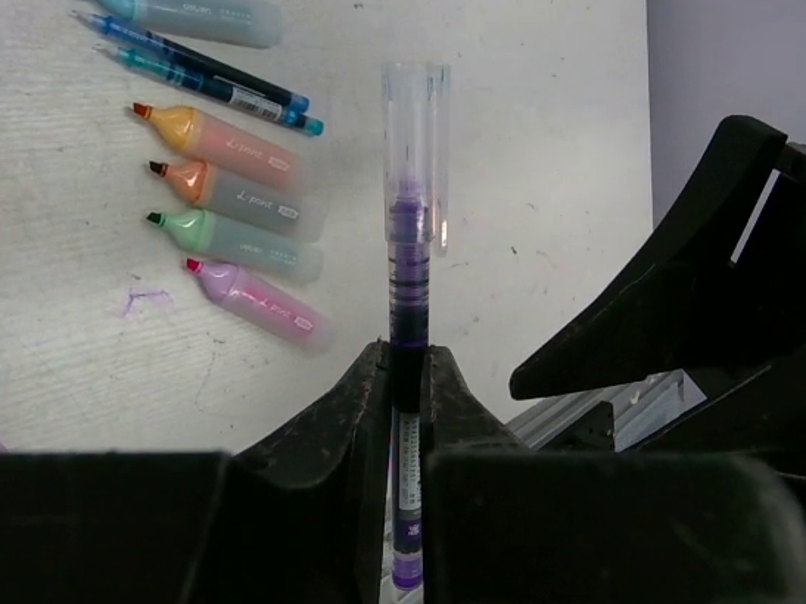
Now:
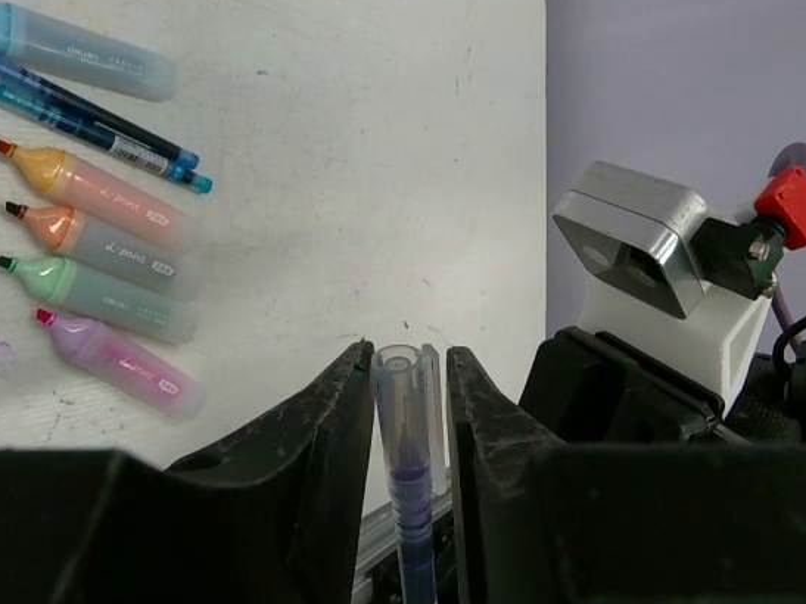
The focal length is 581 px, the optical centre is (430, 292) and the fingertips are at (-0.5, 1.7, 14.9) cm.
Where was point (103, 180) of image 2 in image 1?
[228, 132]
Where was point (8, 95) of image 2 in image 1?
[138, 59]
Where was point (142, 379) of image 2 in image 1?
[280, 317]
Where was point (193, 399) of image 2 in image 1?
[325, 334]
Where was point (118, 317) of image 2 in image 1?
[254, 261]
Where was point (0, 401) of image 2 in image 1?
[166, 343]
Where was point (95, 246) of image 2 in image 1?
[228, 196]
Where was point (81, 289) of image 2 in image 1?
[221, 237]
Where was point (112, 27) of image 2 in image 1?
out of view
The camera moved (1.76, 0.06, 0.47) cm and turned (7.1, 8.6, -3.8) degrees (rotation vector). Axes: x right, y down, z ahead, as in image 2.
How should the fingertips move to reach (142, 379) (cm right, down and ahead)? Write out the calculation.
In image 1: (280, 317)
Lens distortion: small, but the shift is too small to rely on once the turn is undone
Depth ≈ 31.0 cm
Right of the camera ≈ -15.6 cm
Down from the camera ≈ 4.7 cm
Offset = (right, down, depth) − fingertips = (-15.6, 4.7, 31.0) − (-0.5, 1.7, 14.9) = (-15.1, 3.0, 16.1) cm
Between the fingers? no
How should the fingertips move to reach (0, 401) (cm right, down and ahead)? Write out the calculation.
In image 1: (166, 343)
Lens distortion: too large to triangulate
Depth ≈ 27.0 cm
Right of the camera ≈ -20.3 cm
Down from the camera ≈ 5.1 cm
Offset = (right, down, depth) − fingertips = (-20.3, 5.1, 27.0) − (-0.5, 1.7, 14.9) = (-19.8, 3.4, 12.1) cm
Between the fingers? no
